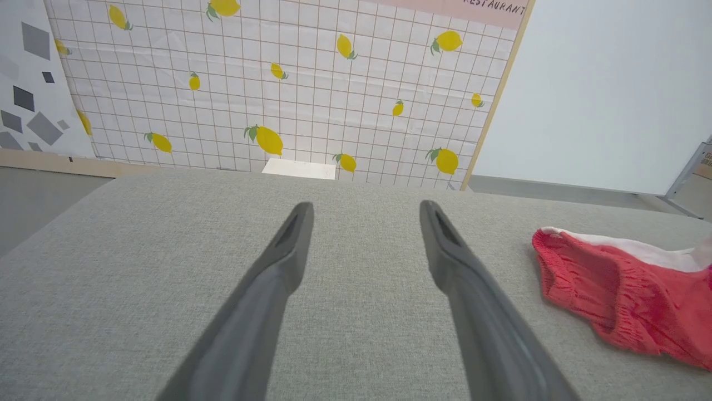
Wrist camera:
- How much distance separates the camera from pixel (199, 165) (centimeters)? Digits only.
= 91.1
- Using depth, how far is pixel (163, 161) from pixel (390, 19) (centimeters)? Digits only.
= 83.1
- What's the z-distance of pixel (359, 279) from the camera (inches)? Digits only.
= 9.5
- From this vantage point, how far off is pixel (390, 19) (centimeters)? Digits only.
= 70.7
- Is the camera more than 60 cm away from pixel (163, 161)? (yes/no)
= Yes
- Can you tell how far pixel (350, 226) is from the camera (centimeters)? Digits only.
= 30.5
